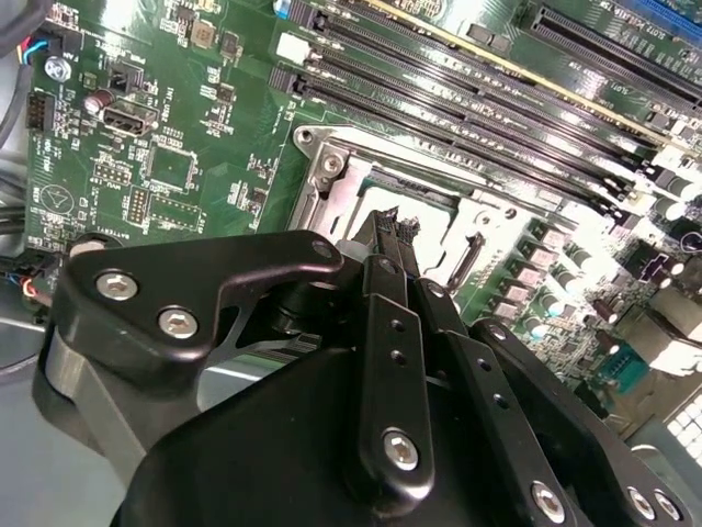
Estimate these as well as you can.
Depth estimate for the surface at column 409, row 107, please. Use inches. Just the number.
6.4
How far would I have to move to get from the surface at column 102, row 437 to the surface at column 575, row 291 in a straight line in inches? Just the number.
7.9
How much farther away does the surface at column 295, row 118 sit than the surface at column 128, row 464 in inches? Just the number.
3.9
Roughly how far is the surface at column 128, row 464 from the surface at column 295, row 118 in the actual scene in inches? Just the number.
5.1
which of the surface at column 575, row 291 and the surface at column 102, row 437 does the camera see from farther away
surface at column 575, row 291
